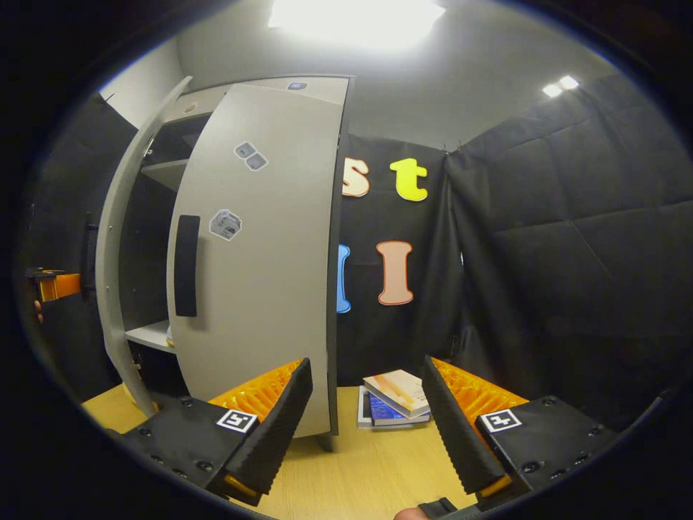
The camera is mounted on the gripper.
(1) Need the farther of point (206,359) and point (356,351) from the camera.
Solution: point (356,351)
(2) Is point (441,177) in excess of 58 centimetres from the lens?
Solution: yes
(3) Which is more close to camera, point (404,156) or point (271,111)?
Solution: point (271,111)
(4) depth check: point (439,118) vs point (551,180), which is farther
Solution: point (439,118)
(5) How far are point (271,111) and point (551,180) from each other?
Solution: 85.2 centimetres
(6) Checking: how far is point (404,156) from point (439,118)?
Solution: 41.0 centimetres
